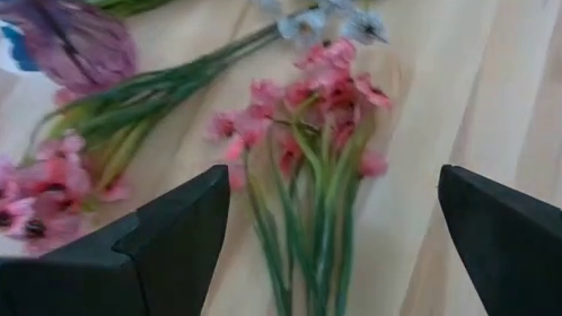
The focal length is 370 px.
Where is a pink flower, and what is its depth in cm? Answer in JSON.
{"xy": [374, 94], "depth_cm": 23.9}
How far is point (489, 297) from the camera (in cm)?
8.4
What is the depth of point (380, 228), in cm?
24.9
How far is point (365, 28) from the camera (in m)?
0.247
